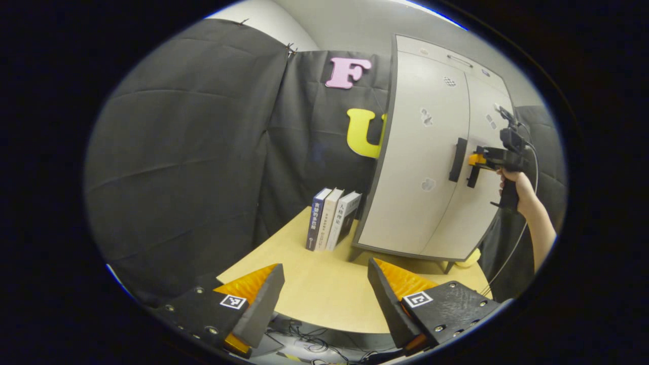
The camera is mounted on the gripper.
Depth to the spot at (212, 248), please. A rough figure will do. Say it as you would aloud.
Six hundred sixty-four millimetres.
Which object has the greater depth, the light-grey double-door shoe cabinet at (431, 167) or the spot at (238, 129)?
The spot at (238, 129).
Between the pale wooden table at (325, 299) and the spot at (272, 241), which is at greater depth?
The spot at (272, 241).
Work out whether the spot at (343, 130) or the spot at (354, 259) is the more distant one.
The spot at (343, 130).
I need to know: is the spot at (210, 234) nearer the camera than the spot at (433, 252) is?
No.
